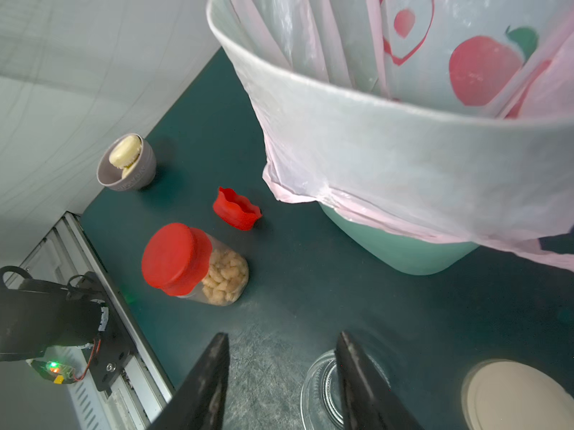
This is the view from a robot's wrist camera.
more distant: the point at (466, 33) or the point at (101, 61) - The point at (101, 61).
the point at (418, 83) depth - 24.5 cm.
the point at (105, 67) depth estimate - 50.7 cm.
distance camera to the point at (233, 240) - 38.5 cm.
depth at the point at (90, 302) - 37.0 cm.
